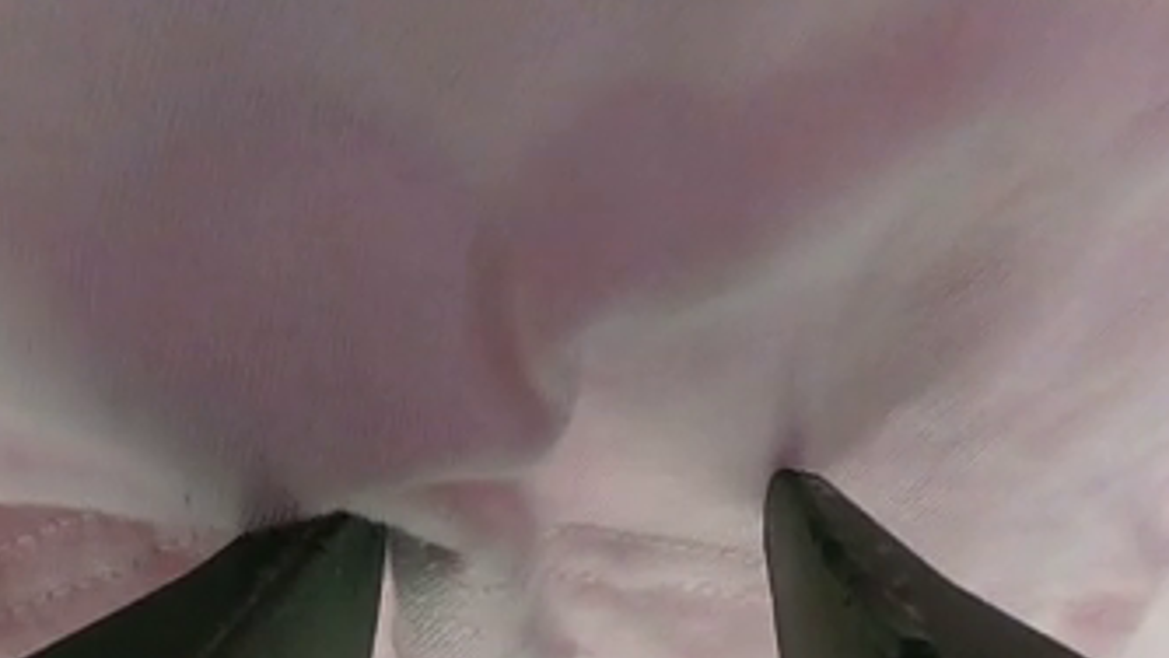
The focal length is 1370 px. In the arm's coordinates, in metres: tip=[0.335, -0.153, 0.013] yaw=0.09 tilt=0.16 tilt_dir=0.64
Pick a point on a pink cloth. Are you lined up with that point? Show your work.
Pink cloth: at (502, 8)
Where the gripper would land: (565, 487)
Offset right in the picture ≈ -0.005 m
Offset up in the picture ≈ 0.062 m
Picture right, in the arm's axes = (cos(yaw), sin(yaw)) = (cos(0.09), sin(0.09)) = (0.996, 0.090)
Picture up, in the arm's axes = (-sin(yaw), cos(yaw)) = (-0.090, 0.996)
Move = offset right × picture right + offset up × picture up = -0.005 × (0.996, 0.090) + 0.062 × (-0.090, 0.996) = (-0.011, 0.061) m
Goal = tip + move = (0.335, -0.153) + (-0.011, 0.061) = (0.324, -0.092) m
Length of the move = √((-0.011)² + 0.061²) = 0.062 m
Lined up (within 0.02 m)? 0.062 ≥ 0.02, so no
